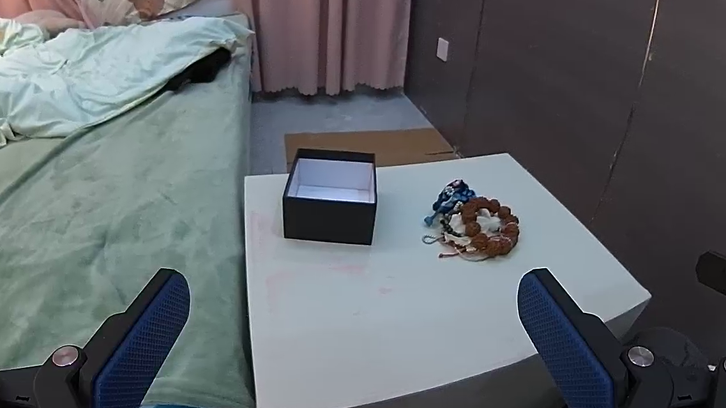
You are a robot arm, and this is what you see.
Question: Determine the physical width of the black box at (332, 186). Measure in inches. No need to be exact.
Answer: Best guess: 4 in.

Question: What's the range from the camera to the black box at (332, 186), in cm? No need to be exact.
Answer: About 46 cm.

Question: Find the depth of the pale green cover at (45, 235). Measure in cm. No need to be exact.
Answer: 39 cm or so.

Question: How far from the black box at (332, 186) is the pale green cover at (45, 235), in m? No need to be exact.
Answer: Roughly 0.39 m in a straight line.

